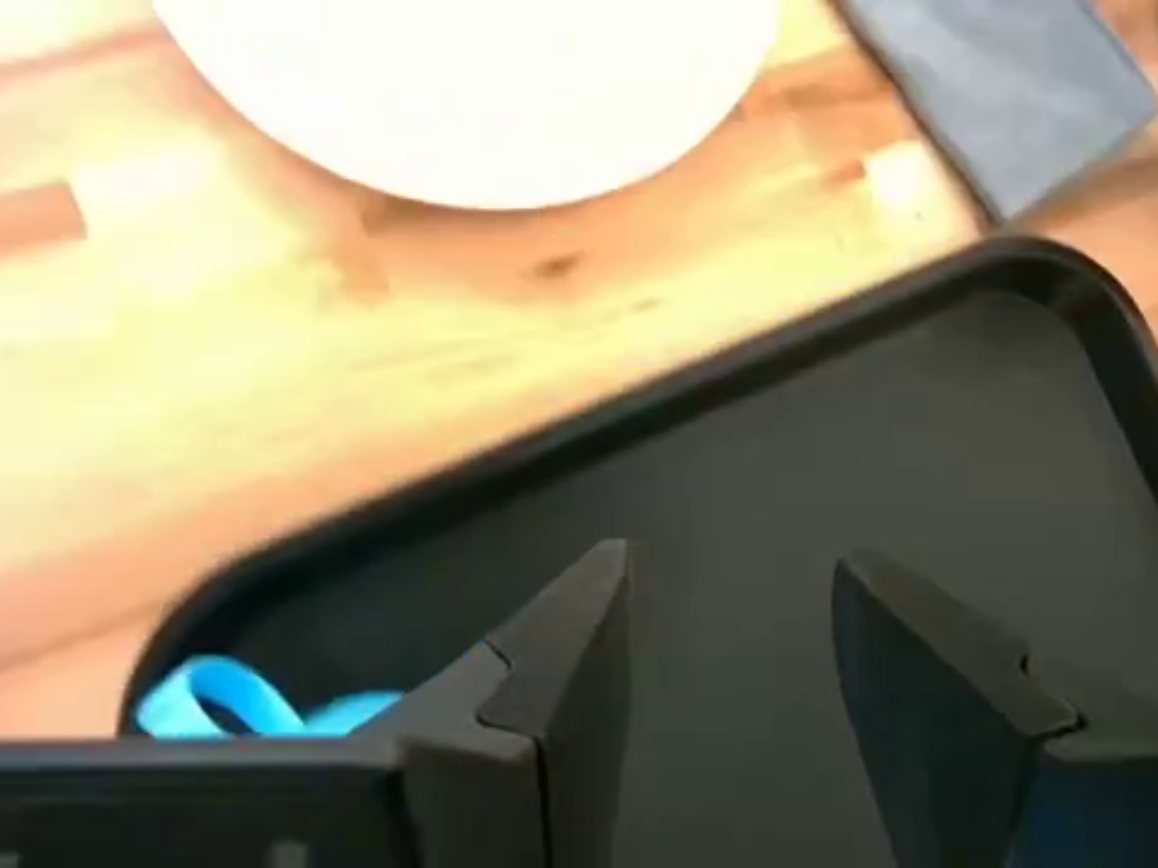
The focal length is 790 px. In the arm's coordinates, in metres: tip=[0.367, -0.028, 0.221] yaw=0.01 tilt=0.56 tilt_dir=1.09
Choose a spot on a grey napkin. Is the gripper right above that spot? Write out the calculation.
Grey napkin: pixel (1025, 88)
Spot straight below the gripper: (538, 559)
Gap right in the picture ≈ 0.230 m
Gap up in the picture ≈ 0.228 m
Picture right, in the arm's axes = (cos(yaw), sin(yaw)) = (cos(0.01), sin(0.01)) = (1.000, 0.010)
Picture up, in the arm's axes = (-sin(yaw), cos(yaw)) = (-0.010, 1.000)
Move = gap right × picture right + gap up × picture up = 0.230 × (1.000, 0.010) + 0.228 × (-0.010, 1.000) = (0.228, 0.230) m
New position = tip + move = (0.367, -0.028) + (0.228, 0.230) = (0.595, 0.202) m
Distance to move = √(0.228² + 0.230²) = 0.324 m
Lined up (within 0.02 m)? 0.324 ≥ 0.02, so no
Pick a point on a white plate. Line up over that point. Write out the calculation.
White plate: pixel (502, 103)
Spot straight below the gripper: (538, 559)
Gap right in the picture ≈ -0.020 m
Gap up in the picture ≈ 0.194 m
Picture right, in the arm's axes = (cos(yaw), sin(yaw)) = (cos(0.01), sin(0.01)) = (1.000, 0.010)
Picture up, in the arm's axes = (-sin(yaw), cos(yaw)) = (-0.010, 1.000)
Move = gap right × picture right + gap up × picture up = -0.020 × (1.000, 0.010) + 0.194 × (-0.010, 1.000) = (-0.022, 0.194) m
New position = tip + move = (0.367, -0.028) + (-0.022, 0.194) = (0.345, 0.166) m
Distance to move = √((-0.022)² + 0.194²) = 0.195 m
Lined up already (within 0.02 m)? 0.195 ≥ 0.02, so no
